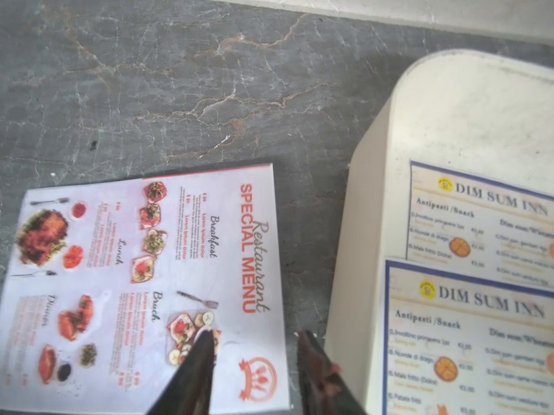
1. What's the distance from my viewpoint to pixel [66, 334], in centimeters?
Around 14.8 cm.
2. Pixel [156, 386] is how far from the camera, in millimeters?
Around 148 mm.
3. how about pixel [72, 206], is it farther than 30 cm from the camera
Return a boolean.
False
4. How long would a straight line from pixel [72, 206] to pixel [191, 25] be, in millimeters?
Around 194 mm.
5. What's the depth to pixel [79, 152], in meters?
Around 0.181 m.
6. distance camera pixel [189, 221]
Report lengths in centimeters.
Around 17.7 cm.
